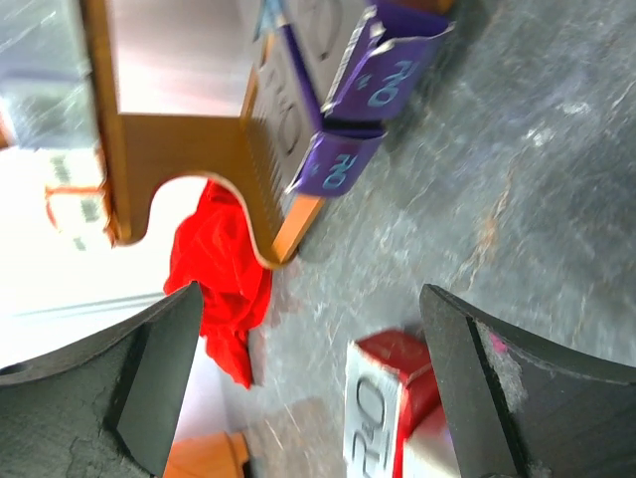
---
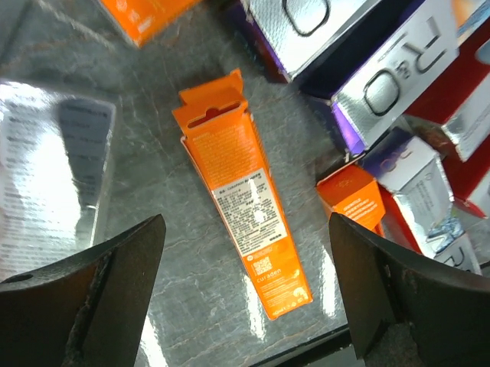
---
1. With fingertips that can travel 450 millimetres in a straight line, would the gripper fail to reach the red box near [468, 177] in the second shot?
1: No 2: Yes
1
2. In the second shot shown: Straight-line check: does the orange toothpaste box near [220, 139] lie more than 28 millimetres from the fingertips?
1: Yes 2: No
1
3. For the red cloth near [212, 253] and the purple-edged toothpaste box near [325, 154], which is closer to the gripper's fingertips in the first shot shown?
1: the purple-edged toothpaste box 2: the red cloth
1
